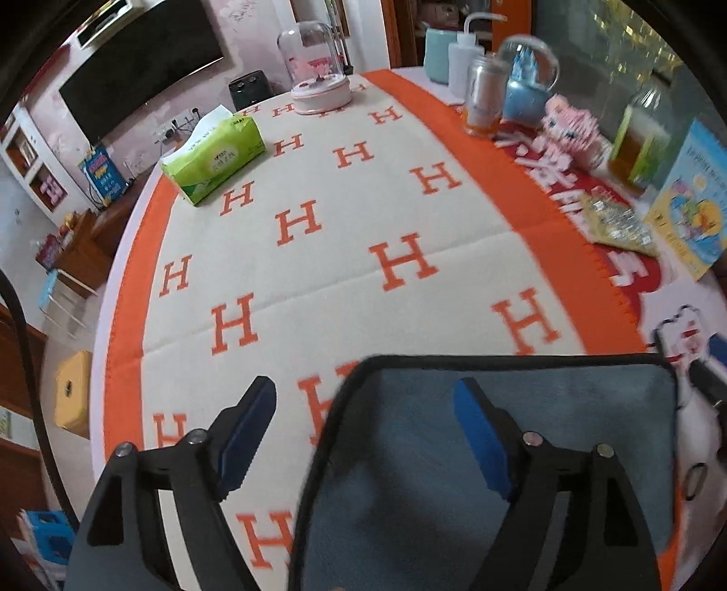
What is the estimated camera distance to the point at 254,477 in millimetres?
155

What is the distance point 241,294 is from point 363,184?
161 mm

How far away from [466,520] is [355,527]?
0.213 ft

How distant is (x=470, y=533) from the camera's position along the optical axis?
0.112m

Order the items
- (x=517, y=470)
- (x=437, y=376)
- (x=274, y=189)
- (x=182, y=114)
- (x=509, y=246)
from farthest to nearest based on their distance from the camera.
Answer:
(x=182, y=114) > (x=274, y=189) > (x=509, y=246) > (x=437, y=376) > (x=517, y=470)

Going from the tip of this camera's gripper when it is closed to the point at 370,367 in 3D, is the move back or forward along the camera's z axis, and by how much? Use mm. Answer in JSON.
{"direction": "forward", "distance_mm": 42}

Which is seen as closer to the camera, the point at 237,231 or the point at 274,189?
the point at 237,231

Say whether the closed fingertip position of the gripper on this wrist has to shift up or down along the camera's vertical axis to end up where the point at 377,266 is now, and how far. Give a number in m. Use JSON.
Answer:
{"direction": "up", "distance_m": 0.067}

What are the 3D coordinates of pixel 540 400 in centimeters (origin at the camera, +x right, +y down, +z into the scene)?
(11.2, 5.8, 14.2)

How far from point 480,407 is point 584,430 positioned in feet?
0.380

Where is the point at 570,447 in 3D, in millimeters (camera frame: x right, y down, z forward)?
(131, 88, 123)

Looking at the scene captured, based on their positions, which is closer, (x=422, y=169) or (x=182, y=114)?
(x=422, y=169)

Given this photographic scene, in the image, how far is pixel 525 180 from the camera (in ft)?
0.803

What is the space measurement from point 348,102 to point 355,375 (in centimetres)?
44.5

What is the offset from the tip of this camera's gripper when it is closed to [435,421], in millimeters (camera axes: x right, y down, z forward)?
(43, 31, 18)

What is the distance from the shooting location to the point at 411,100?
36.2cm

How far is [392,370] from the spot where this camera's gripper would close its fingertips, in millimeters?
40

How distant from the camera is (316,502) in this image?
0.453 feet

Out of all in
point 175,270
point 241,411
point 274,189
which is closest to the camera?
point 241,411

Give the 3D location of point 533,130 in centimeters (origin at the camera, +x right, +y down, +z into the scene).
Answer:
(25.6, -26.4, 29.6)

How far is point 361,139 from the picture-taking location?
0.313 metres

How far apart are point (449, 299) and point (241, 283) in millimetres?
173

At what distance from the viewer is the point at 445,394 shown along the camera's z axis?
155 millimetres

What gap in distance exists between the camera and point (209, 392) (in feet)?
0.616

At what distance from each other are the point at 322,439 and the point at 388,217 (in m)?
0.188

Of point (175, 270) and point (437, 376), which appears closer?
point (437, 376)

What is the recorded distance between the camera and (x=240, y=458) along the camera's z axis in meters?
0.074
